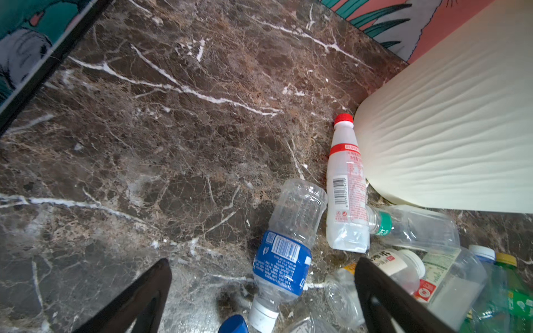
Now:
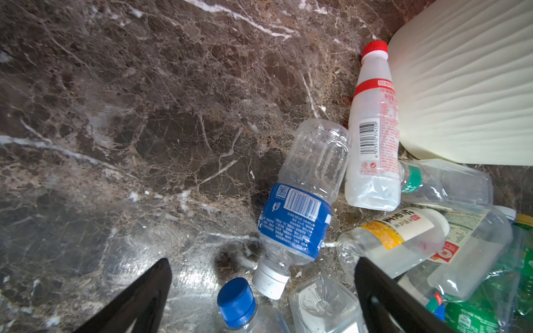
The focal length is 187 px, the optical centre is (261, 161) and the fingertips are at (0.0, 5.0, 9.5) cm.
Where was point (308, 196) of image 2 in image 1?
[290, 242]
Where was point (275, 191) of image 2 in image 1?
[265, 237]
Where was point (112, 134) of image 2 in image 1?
[143, 196]
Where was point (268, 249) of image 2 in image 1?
[262, 289]
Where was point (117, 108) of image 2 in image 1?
[148, 176]
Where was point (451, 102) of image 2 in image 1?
[403, 161]
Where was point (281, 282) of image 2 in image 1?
[271, 317]
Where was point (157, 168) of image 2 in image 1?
[174, 220]
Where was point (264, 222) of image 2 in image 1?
[257, 264]
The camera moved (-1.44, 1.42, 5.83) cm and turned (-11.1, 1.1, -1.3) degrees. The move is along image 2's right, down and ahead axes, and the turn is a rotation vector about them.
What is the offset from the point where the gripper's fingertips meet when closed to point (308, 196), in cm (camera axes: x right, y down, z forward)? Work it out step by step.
In image 1: (290, 242)
Lens distortion: small
With the camera's turn undone = (290, 242) rotated by (11.1, -1.1, 1.3) degrees = (283, 202)
Shift in x = 283 - 308 = -25 px
Pixels from centre = 283 - 261 = 22 px
Depth = (focal length · move right - pixels from centre · move ahead) / shift = (187 · (-1.44) - 22 · 5.83) / (-25) = (-269.28 - 128.26) / (-25) = -397.54 / (-25) = 15.9 cm
Right of the camera ≈ 4.0 cm
Down from the camera ≈ 2.8 cm
Offset = (right, down, depth) - fingertips = (4.0, 2.8, 15.9) - (0.0, 5.0, 9.5) = (4.0, -2.2, 6.4) cm
Between the fingers? no
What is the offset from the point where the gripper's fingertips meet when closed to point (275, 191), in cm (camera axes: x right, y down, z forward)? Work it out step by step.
In image 1: (265, 237)
Lens distortion: small
With the camera's turn undone = (265, 237) rotated by (11.1, -1.1, 1.3) degrees = (260, 197)
Shift in x = 260 - 275 = -15 px
Pixels from centre = 260 - 261 = -1 px
Depth = (focal length · move right - pixels from centre · move ahead) / shift = (187 · (-1.44) - (-1) · 5.83) / (-15) = (-269.28 - (-5.83)) / (-15) = -263.45 / (-15) = 17.6 cm
Right of the camera ≈ 1.3 cm
Down from the camera ≈ 2.6 cm
Offset = (right, down, depth) - fingertips = (1.3, 2.6, 17.6) - (0.0, 5.0, 9.5) = (1.3, -2.4, 8.1) cm
Between the fingers? no
